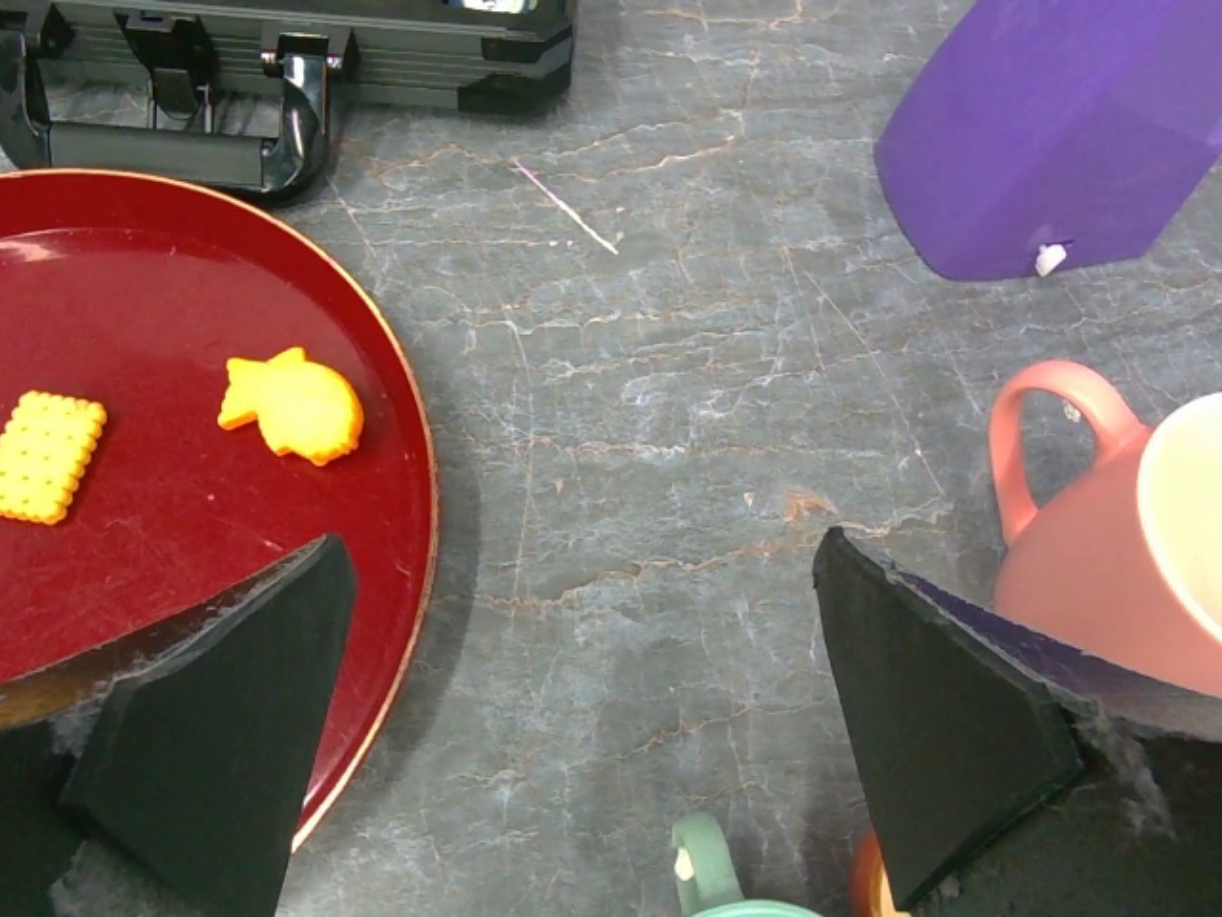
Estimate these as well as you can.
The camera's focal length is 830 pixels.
- What are the coordinates, in centimeters, of the rectangle in a camera-centered frame with axes x right, y down, z forward?
= (-19.8, -0.1, 29.4)
- Report the vector from the camera to the fish as three numbers in centimeters, with axes x right, y down, z forward.
= (-10.8, -2.0, 29.7)
